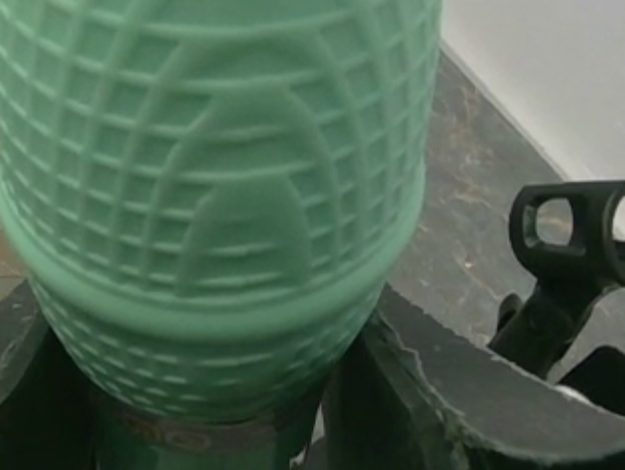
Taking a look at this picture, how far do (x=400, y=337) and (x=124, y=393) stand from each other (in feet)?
0.102

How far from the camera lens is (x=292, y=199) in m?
0.075

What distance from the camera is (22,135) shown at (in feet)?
0.244

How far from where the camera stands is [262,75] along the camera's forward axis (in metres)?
0.066

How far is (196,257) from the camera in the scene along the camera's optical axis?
0.250 ft

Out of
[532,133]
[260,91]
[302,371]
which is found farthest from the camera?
[532,133]

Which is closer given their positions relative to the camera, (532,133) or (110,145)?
(110,145)

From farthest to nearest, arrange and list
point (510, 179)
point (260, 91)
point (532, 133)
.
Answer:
point (532, 133) → point (510, 179) → point (260, 91)

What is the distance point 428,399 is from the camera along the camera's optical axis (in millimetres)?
82

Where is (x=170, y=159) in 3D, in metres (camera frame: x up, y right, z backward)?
(0.006, -0.012, -0.069)

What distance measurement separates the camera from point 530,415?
78 mm

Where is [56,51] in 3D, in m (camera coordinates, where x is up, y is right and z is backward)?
(0.015, -0.020, -0.066)

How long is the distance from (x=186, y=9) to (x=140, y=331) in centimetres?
3.4

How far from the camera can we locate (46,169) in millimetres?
74

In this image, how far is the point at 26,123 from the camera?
0.073m

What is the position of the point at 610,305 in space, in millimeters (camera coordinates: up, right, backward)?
(-46, 201, -624)

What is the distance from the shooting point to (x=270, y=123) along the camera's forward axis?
0.226ft

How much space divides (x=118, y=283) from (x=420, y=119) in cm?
3.2

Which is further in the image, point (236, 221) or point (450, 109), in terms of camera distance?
point (450, 109)

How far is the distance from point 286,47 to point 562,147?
0.741 meters

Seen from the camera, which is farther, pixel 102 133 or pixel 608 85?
pixel 608 85

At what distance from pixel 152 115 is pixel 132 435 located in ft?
0.168
